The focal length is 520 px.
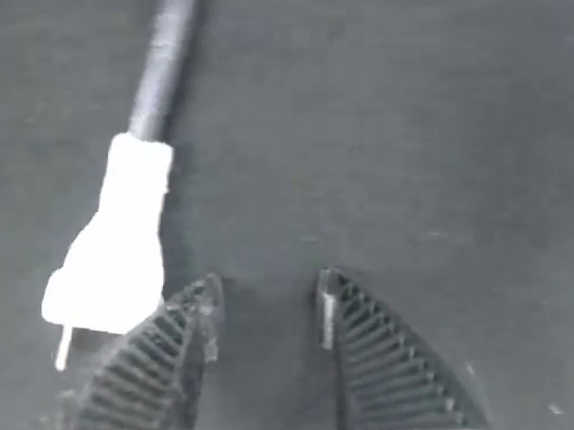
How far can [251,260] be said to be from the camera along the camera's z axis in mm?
115

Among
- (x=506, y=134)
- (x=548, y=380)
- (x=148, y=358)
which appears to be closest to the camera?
(x=148, y=358)

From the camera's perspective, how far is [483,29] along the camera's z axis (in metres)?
0.11

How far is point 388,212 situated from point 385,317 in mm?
24

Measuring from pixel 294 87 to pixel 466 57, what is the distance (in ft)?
0.12

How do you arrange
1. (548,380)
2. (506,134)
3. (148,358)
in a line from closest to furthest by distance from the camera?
(148,358)
(506,134)
(548,380)

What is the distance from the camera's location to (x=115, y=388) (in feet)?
0.29

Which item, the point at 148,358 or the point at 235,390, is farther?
the point at 235,390

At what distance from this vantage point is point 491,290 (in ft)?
0.43

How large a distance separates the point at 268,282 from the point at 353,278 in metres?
0.02

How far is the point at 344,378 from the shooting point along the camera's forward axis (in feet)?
0.30

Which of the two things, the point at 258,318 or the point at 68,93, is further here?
the point at 258,318

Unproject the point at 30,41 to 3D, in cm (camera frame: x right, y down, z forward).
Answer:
(-4.7, -3.1, 9.4)

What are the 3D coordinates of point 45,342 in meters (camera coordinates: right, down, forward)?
(-0.053, 0.028, 0.112)

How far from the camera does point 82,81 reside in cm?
9.8

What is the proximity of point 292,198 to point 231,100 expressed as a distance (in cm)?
2.5

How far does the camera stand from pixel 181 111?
10.3 centimetres

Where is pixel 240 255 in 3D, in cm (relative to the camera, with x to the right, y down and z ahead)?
(-1.0, 0.9, 11.4)

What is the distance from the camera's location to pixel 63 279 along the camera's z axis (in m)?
0.10

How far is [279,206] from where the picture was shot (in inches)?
4.43

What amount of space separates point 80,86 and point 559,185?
0.351 ft

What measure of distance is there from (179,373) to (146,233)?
30 millimetres
